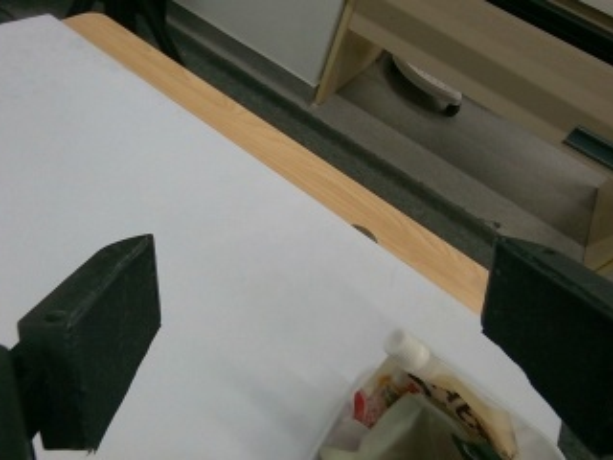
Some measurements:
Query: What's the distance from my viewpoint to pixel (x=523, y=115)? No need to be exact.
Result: 131 centimeters
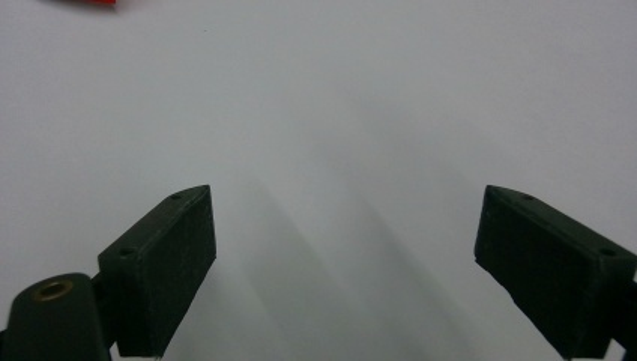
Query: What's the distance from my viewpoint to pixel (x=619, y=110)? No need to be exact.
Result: 19 centimeters
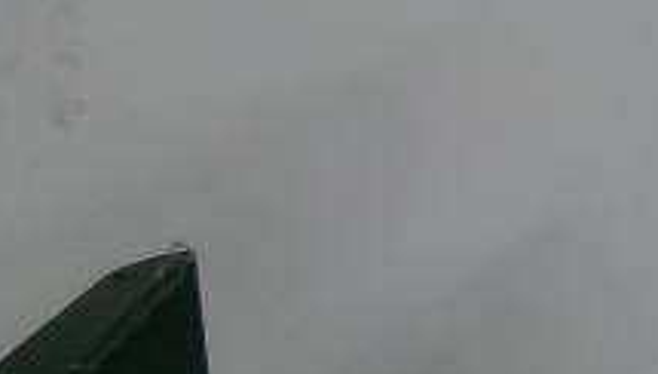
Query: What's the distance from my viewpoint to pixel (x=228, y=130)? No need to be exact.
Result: 20 centimeters
